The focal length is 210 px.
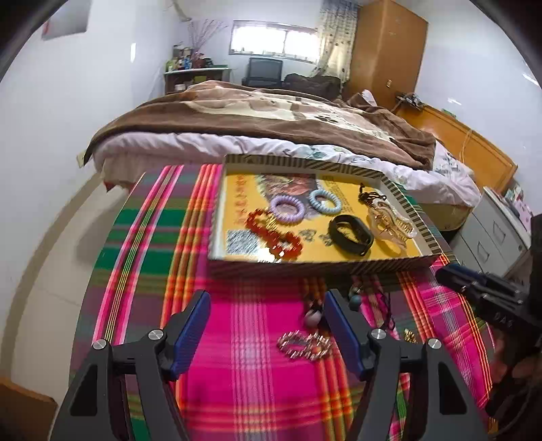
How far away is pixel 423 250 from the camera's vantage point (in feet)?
0.906

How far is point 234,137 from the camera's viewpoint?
60.6 cm

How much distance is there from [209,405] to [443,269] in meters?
0.250

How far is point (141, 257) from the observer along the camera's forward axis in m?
0.215

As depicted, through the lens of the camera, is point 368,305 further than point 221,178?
No

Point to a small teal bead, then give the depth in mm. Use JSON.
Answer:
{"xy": [355, 300], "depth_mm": 201}

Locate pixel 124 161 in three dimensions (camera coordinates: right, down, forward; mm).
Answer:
(-487, -255, 548)

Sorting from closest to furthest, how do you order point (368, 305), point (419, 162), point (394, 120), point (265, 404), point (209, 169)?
point (265, 404), point (368, 305), point (209, 169), point (419, 162), point (394, 120)

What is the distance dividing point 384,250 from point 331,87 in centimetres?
253.5

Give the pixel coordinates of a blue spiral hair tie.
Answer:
[325, 202]

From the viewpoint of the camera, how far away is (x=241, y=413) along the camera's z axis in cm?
12.4

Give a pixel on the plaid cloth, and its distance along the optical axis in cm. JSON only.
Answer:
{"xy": [237, 373], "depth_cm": 14.9}

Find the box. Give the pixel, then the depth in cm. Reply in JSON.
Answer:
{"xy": [304, 266], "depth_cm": 20.3}

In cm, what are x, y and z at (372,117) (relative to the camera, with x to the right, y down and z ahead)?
(85.0, -98.1, 135.4)

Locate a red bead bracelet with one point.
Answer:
(275, 234)

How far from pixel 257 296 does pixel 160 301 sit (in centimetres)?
10.0

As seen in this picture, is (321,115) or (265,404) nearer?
(265,404)

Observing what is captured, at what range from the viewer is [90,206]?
96.5cm

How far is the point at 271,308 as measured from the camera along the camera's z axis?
197mm

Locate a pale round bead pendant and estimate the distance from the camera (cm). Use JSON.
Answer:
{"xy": [313, 315], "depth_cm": 18.2}

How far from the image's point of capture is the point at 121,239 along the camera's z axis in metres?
0.227

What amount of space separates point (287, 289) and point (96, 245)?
1.067 metres

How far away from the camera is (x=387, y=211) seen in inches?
10.39
